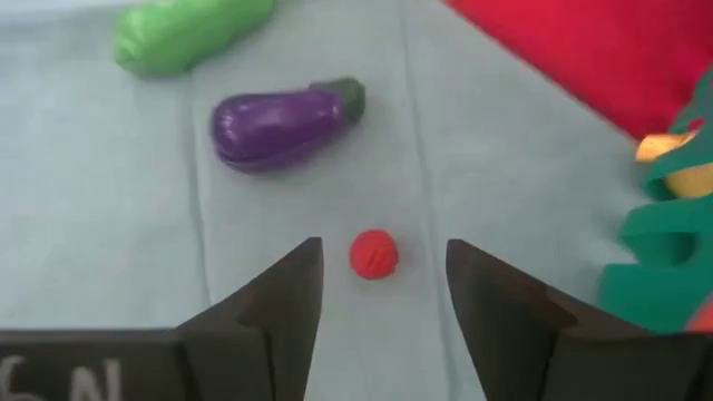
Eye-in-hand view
Looking at the picture, what's the actual width of the purple eggplant? Reply in plain English.
Approximately 3.1 centimetres.

Would a 1 centimetre slot accommodate the small red berry widthwise?
no

From where this photo was taken, how far away is the small red berry? Reply in plain English.
16.0 centimetres, roughly.

How far is the green cucumber at (184,35) located from the purple eggplant at (280,124)? Reply in plain English.
Close to 6.5 centimetres.

What would the purple eggplant measure tip to tip? Reply in plain English.
Approximately 6.9 centimetres.

